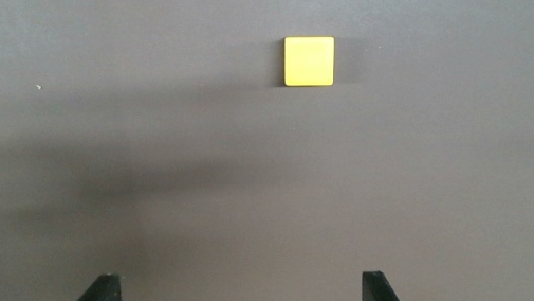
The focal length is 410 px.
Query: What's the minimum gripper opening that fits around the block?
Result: 2.1in wide.
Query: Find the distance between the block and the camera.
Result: Around 17.5in.
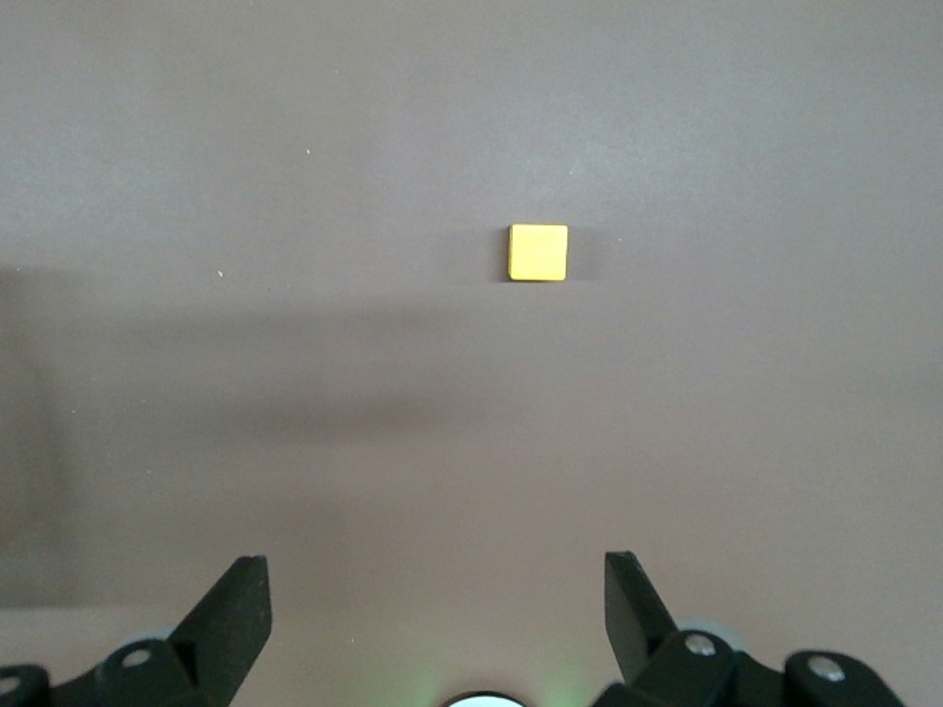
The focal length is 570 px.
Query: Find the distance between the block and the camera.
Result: Around 21.3in.
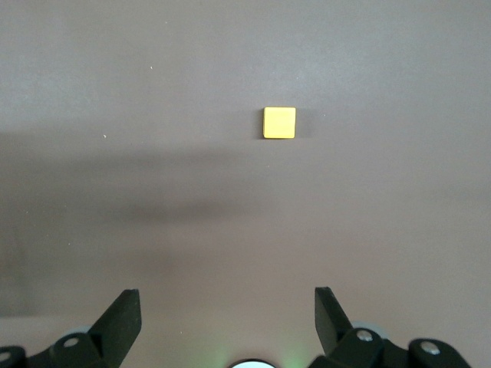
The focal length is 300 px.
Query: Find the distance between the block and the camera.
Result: Around 20.0in.
